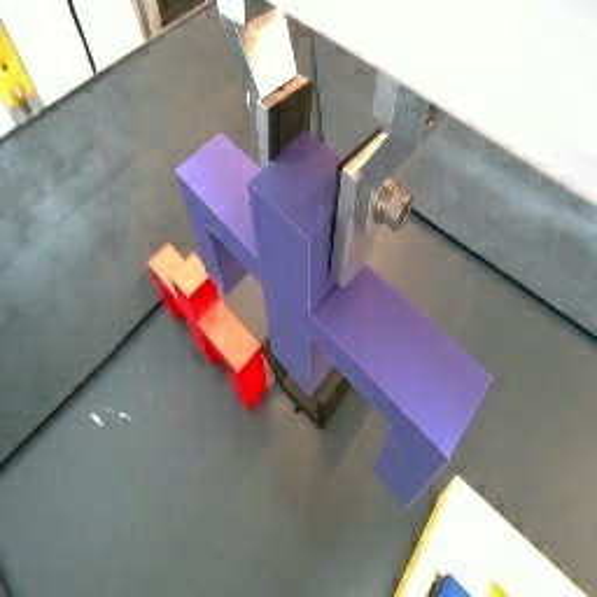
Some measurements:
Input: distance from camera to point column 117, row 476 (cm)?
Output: Looks like 37.0 centimetres.
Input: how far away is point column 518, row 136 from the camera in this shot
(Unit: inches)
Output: The depth is 2.5 inches.
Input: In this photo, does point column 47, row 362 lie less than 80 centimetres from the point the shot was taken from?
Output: Yep.
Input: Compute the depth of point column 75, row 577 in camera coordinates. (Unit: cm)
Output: About 33.2 centimetres.
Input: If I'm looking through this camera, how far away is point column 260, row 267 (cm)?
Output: Close to 17.7 centimetres.
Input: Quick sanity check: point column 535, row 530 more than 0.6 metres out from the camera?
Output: Nope.
